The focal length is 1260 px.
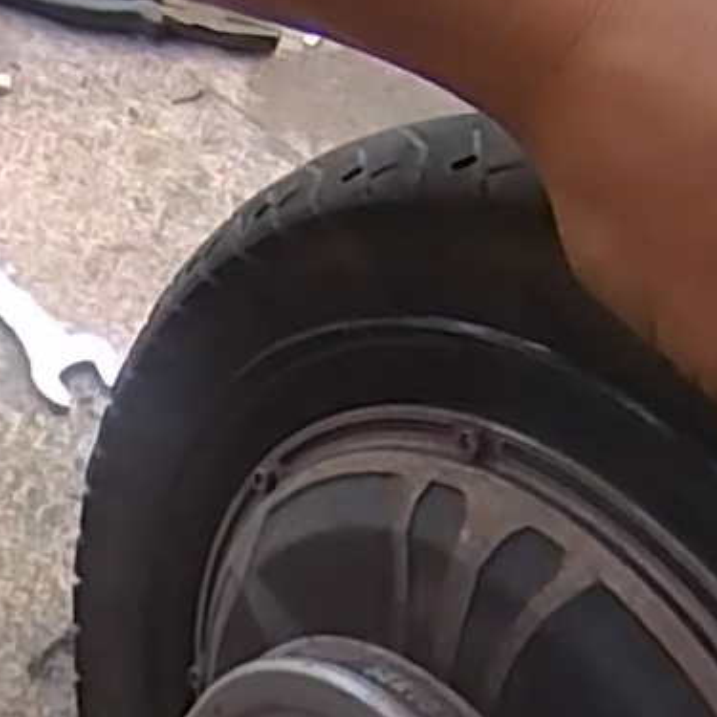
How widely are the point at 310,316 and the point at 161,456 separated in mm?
95

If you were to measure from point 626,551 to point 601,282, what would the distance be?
77 mm

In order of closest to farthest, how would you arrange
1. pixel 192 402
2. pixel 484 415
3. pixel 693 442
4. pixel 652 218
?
pixel 652 218 < pixel 693 442 < pixel 484 415 < pixel 192 402

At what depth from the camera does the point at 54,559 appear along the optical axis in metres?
0.56

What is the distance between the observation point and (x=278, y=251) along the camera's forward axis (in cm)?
34.0

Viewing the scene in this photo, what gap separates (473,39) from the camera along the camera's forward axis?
0.725 feet

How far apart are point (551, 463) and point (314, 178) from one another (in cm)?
9.6

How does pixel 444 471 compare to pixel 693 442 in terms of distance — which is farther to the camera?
pixel 444 471

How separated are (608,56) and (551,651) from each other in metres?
0.14

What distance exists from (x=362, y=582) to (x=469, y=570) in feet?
0.13

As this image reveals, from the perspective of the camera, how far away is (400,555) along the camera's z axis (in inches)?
12.39

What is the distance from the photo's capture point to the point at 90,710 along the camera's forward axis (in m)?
0.45

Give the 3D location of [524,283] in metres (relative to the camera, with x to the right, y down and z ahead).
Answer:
(0.037, -0.017, 0.291)

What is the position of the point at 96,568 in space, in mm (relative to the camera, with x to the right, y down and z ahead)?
(-91, 73, 438)

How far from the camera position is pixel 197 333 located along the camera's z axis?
0.38 metres

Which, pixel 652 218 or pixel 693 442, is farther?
pixel 693 442

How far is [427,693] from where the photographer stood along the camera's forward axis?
0.29 metres

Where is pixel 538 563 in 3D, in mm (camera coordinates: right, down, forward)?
(39, 45, 293)

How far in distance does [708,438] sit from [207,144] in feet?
1.61

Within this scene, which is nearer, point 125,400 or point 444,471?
point 444,471

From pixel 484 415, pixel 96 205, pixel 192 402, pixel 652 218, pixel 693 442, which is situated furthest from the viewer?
pixel 96 205

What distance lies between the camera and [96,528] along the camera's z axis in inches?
17.09

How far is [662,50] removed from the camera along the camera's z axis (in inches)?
8.39
